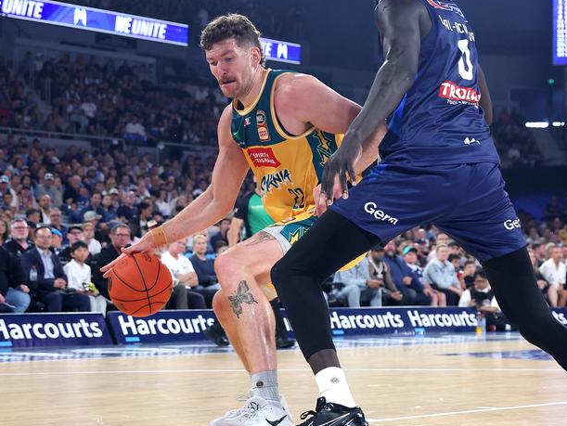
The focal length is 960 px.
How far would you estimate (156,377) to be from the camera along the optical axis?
7.57 metres

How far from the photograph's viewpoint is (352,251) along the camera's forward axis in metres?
3.76

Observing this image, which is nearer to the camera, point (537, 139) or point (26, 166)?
point (26, 166)

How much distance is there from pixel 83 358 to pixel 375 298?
6271 millimetres

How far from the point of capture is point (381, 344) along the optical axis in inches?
482

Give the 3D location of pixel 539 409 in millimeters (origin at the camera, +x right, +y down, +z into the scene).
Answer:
(1406, 1080, 5238)

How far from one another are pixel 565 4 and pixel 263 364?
23333 mm

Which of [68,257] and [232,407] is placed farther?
[68,257]

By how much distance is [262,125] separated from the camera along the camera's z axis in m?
4.90

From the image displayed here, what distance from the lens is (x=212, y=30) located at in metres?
4.86

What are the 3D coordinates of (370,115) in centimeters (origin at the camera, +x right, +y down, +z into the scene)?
(33, -37, 360)

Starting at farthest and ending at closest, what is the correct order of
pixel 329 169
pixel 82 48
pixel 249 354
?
pixel 82 48 → pixel 249 354 → pixel 329 169

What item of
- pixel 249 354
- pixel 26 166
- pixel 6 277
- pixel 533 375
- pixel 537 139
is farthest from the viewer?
pixel 537 139

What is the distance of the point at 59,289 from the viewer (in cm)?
1202

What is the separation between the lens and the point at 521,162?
100 feet

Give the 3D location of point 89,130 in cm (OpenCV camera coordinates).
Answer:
(-467, -199, 2302)

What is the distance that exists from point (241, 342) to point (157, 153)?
19664 mm

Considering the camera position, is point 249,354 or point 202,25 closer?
point 249,354

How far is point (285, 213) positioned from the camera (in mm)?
5168

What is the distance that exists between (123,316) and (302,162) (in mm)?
7716

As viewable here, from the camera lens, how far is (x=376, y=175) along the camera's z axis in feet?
12.6

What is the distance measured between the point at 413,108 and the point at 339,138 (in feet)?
4.05

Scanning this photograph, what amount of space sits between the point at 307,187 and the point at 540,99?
30.7m
